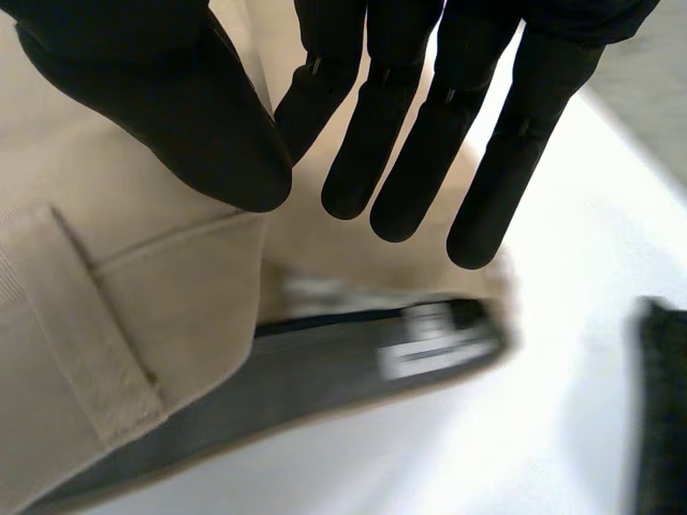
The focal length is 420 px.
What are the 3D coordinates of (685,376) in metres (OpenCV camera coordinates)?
(0.241, 0.085, 0.292)

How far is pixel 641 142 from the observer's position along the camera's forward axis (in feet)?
1.859

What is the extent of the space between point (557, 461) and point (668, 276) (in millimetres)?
249

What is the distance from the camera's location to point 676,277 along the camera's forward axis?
1.330ft

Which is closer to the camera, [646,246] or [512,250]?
[512,250]

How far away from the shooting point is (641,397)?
29.4 cm

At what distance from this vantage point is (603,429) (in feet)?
0.904

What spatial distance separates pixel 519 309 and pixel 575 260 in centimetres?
9.3

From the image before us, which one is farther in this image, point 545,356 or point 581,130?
point 581,130

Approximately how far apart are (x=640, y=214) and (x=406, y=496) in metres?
0.398

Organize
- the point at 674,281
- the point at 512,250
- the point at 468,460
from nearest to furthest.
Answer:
the point at 468,460 < the point at 512,250 < the point at 674,281

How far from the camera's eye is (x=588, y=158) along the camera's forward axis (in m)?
0.459

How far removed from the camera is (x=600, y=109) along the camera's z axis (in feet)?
1.855

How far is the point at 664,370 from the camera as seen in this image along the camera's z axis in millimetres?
300

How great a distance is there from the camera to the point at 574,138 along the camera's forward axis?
471 mm

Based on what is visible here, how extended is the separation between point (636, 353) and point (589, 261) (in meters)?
0.079

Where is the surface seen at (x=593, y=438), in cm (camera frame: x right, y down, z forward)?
(16.4, 12.0, 27.2)

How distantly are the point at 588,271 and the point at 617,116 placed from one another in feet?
1.170

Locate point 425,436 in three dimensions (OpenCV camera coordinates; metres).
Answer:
(0.048, 0.102, 0.237)

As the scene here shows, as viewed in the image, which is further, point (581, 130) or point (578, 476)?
point (581, 130)

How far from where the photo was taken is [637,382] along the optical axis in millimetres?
302

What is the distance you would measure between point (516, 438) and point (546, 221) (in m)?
0.185

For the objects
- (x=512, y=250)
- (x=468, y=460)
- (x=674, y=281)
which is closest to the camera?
(x=468, y=460)
